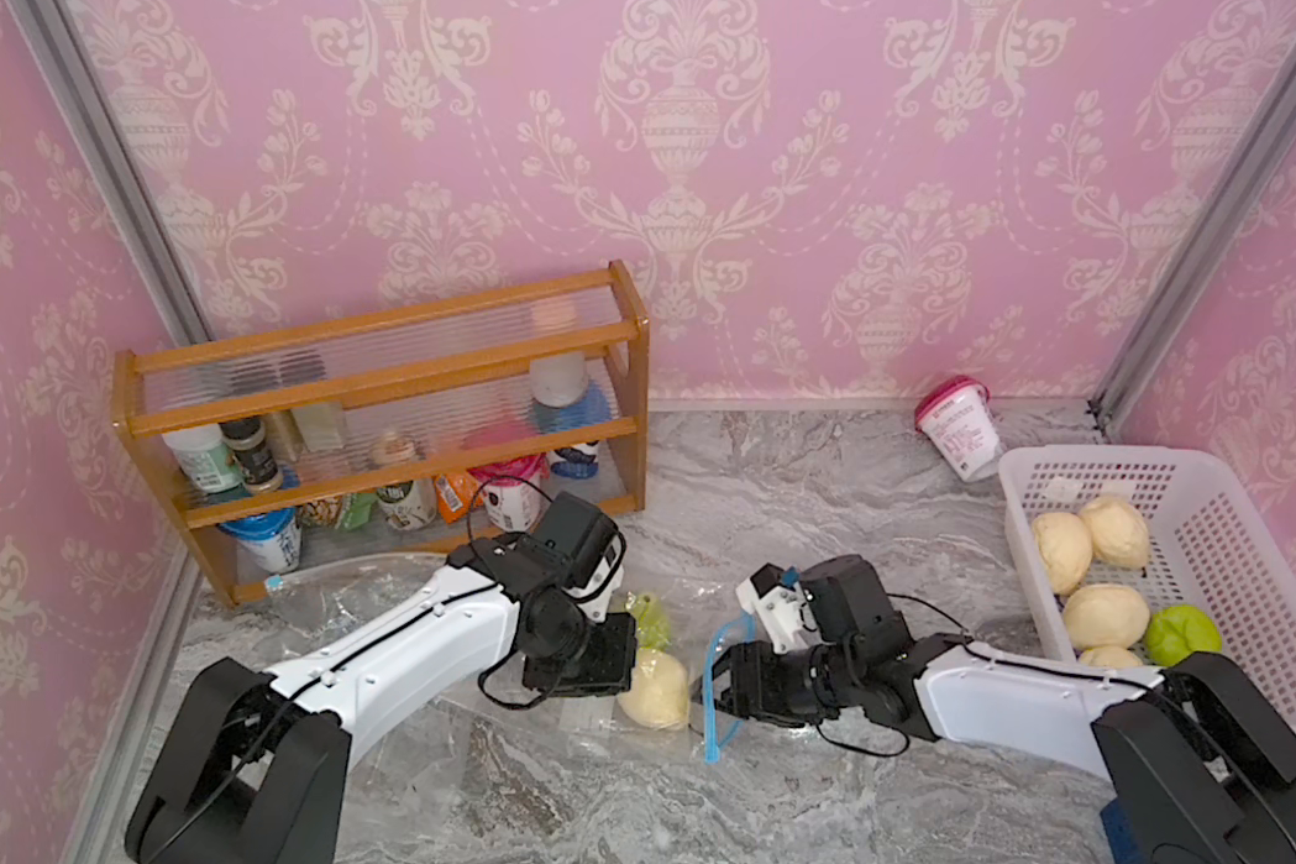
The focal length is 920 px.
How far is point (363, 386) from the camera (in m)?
0.852
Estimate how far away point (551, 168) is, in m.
0.991
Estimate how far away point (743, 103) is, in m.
0.931
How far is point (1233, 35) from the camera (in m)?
0.878
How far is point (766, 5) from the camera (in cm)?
85.7
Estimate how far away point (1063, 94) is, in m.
0.922
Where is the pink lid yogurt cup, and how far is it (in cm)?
(958, 415), 112.6 cm
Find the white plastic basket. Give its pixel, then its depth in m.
(1208, 551), 1.029 m
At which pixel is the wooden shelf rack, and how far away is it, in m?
(292, 448), 0.954 m
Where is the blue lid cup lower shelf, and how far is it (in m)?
(271, 543), 0.988 m
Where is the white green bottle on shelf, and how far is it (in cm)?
(203, 453), 89.9 cm
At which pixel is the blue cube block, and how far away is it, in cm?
(1136, 848), 50.8 cm
